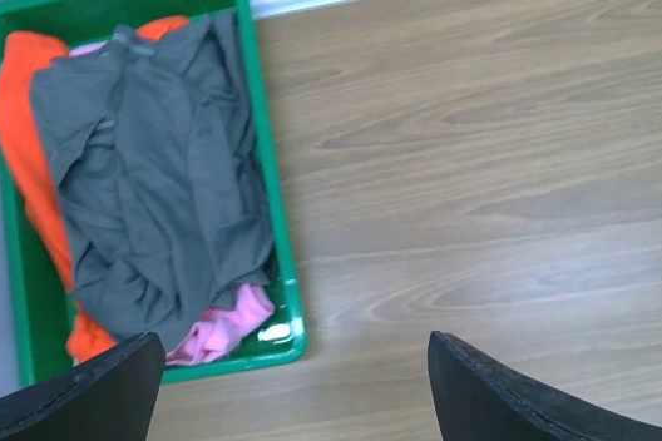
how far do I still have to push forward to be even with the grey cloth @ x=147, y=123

Along the gripper's pointing direction, the grey cloth @ x=147, y=123 lies ahead of the fingertips by 29.6 cm.

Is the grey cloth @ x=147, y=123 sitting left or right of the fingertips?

The lateral correction needed for the grey cloth @ x=147, y=123 is to the left.

